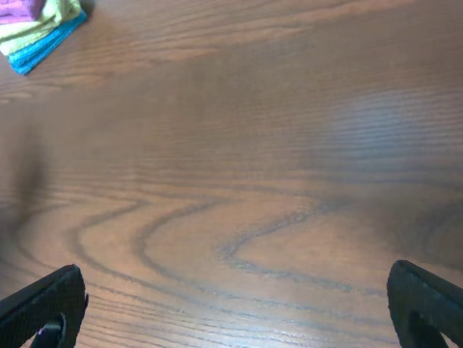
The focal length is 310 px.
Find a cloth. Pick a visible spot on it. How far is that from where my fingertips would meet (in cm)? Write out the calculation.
Where the fingertips would meet: at (229, 287), depth: about 9.5 cm
Cloth: at (25, 58), depth: about 50.5 cm
Ahead = object depth - fingertip depth = 50.5 - 9.5 = 41.0 cm
Right of the fingertips: about -33.2 cm
Down from the fingertips: about -22.0 cm
Total distance = sqrt(ahead^2 + right^2 + down^2) = sqrt(41.0^2 + (-33.2)^2 + (-22.0)^2) = 57.2 cm
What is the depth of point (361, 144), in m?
0.249
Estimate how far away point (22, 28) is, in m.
0.475
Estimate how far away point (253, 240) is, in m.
0.259
